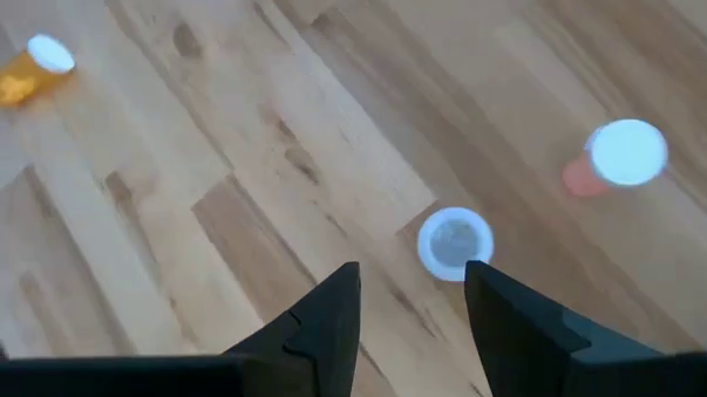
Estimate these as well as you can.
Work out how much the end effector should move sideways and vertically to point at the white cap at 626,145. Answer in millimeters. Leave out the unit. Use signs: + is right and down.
84, -28
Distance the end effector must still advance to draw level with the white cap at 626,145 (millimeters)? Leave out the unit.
51
